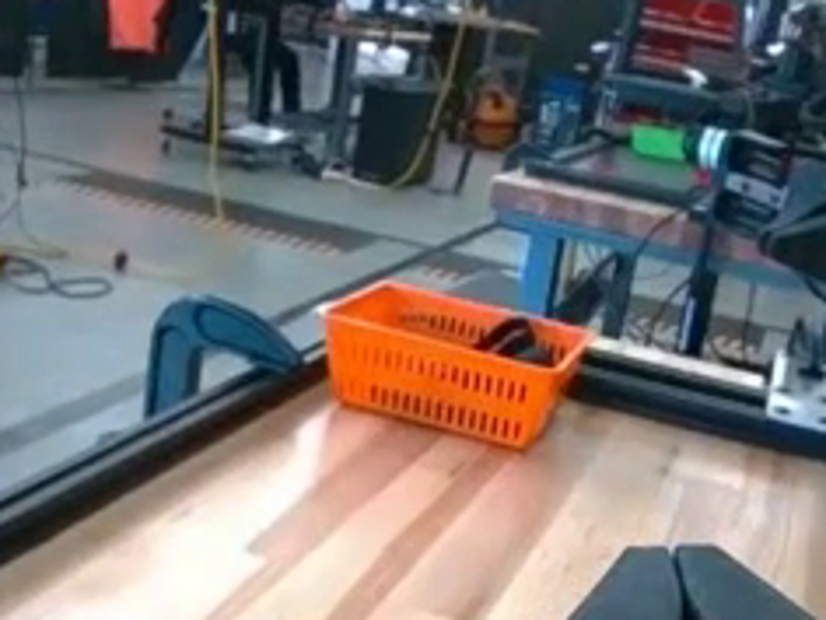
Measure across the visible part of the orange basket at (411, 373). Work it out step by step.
True size ≈ 14.4 cm
Edges: (328, 333), (562, 392)
Apparent size = sqrt((562 - 328)^2 + (392 - 333)^2) = 241 px
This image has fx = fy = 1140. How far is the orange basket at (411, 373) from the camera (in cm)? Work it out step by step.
Distance = focal length * true size / apparent size = 1140 * 14.4 / 241 = 68.1 cm
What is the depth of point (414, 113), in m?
5.449
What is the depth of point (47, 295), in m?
3.533
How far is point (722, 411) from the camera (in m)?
0.782
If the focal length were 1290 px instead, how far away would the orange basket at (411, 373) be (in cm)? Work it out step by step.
Distance = focal length * true size / apparent size = 1290 * 14.4 / 241 = 77.1 cm
